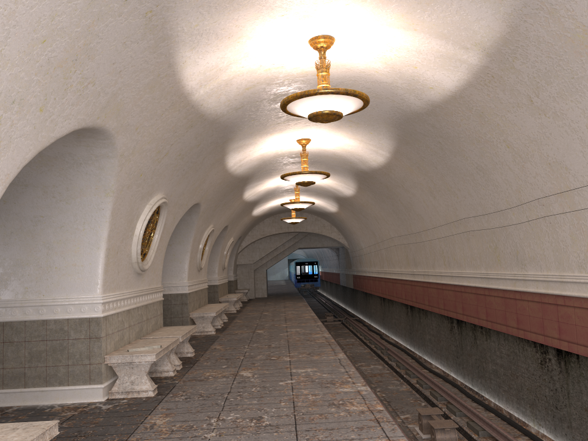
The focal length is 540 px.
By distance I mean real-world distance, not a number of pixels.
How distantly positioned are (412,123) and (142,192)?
416cm

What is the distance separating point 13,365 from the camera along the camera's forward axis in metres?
6.37

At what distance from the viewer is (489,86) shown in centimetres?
602

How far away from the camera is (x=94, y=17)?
3825mm

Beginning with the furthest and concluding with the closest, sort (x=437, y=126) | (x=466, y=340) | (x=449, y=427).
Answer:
1. (x=466, y=340)
2. (x=437, y=126)
3. (x=449, y=427)

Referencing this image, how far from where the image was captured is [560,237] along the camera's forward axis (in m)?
6.48

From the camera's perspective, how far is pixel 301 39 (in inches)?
239

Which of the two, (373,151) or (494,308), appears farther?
(373,151)

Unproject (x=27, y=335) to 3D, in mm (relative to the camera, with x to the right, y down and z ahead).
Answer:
(-3131, 1348, 6408)

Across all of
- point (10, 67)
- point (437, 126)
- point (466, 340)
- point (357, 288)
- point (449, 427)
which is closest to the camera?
point (10, 67)

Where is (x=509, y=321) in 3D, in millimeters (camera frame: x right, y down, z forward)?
(3278, 1543, 8221)

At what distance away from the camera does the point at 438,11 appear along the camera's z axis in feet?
16.9

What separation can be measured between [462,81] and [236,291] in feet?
64.2

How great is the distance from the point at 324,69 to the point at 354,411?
12.0 ft

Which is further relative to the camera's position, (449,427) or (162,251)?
(162,251)

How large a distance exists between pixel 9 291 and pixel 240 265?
2023cm

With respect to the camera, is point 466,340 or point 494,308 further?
point 466,340

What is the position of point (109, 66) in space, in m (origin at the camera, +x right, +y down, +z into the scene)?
(-1.53, -1.27, 4.48)

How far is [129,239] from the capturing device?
7421 millimetres

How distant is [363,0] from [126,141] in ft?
9.34

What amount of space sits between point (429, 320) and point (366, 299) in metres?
9.70

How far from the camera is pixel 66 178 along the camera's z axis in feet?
19.9

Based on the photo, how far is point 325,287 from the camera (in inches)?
1721
